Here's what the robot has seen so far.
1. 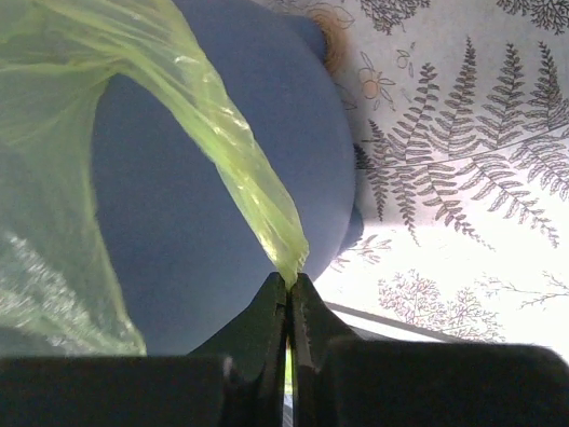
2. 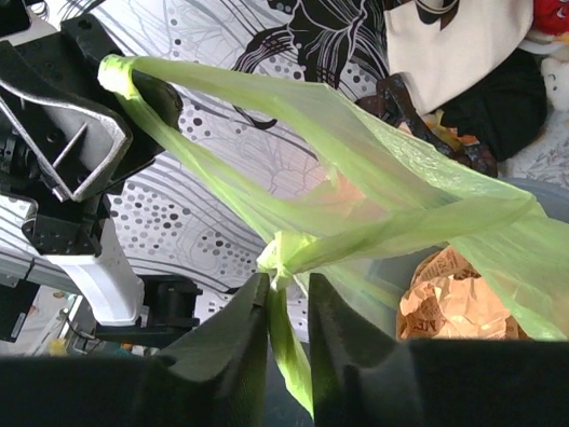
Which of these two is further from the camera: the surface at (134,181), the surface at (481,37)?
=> surface at (134,181)
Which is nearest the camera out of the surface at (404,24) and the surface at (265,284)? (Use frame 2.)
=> surface at (265,284)
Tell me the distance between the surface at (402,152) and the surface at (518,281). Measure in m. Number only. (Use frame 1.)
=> 0.090
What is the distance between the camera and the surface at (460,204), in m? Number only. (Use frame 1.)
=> 0.218
